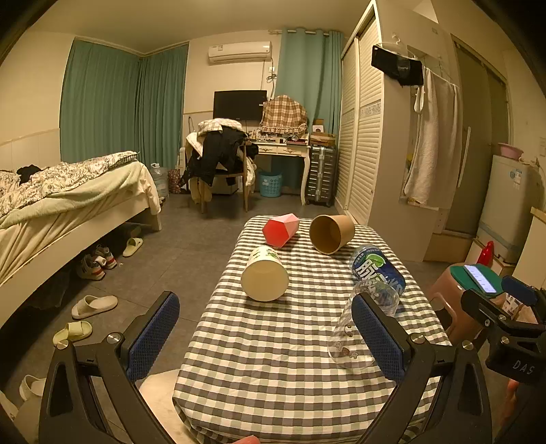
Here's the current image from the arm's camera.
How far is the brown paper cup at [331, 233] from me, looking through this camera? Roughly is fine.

approx. 50 centimetres

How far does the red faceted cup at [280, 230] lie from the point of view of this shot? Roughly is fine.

approx. 46 centimetres

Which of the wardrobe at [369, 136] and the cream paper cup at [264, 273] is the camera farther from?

the wardrobe

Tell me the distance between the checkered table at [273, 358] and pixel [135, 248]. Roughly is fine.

approx. 144 centimetres

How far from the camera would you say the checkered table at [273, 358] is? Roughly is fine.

approx. 22 centimetres

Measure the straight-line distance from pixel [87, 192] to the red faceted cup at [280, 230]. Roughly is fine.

approx. 105 centimetres

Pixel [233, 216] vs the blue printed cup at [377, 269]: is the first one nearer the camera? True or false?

false

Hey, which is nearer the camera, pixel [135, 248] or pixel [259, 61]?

pixel [135, 248]

